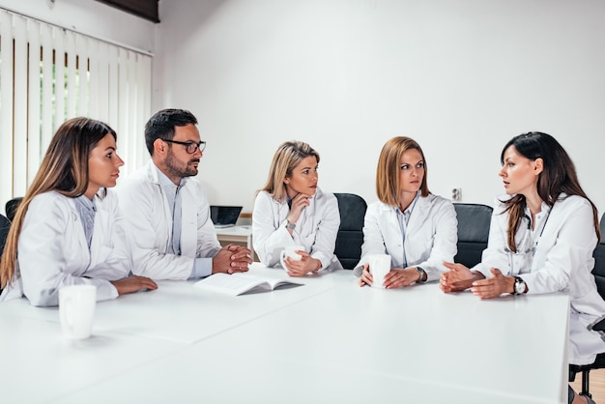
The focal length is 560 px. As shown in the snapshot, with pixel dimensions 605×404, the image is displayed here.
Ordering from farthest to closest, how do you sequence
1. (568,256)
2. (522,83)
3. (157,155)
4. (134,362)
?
(522,83) > (157,155) > (568,256) > (134,362)

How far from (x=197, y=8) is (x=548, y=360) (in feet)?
14.4

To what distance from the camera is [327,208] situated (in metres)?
2.79

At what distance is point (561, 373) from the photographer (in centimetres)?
109

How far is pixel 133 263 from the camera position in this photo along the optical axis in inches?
85.3

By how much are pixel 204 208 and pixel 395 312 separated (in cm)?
130

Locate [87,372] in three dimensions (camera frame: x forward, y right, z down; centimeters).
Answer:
(105, -41, 32)

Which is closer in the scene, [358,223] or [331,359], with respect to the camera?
[331,359]

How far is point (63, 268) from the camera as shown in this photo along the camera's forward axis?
5.62 feet

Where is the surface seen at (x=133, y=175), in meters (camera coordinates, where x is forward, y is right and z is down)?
(2.48, -0.75, -0.12)

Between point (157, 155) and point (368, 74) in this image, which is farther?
point (368, 74)

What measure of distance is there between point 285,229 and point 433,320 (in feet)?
3.93

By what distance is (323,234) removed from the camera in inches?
107

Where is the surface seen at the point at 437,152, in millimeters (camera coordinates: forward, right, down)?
(3953, 956, -353)

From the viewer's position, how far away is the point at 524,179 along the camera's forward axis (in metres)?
2.15

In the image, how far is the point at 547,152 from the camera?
214cm

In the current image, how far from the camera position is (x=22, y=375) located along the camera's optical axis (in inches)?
40.8

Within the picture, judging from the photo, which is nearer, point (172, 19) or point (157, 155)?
point (157, 155)

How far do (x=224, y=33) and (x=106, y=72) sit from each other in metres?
1.03

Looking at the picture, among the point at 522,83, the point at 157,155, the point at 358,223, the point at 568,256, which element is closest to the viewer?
the point at 568,256

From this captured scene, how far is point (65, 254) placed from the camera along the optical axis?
5.74 ft

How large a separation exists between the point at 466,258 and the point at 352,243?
636mm

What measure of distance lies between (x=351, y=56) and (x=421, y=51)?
1.77ft
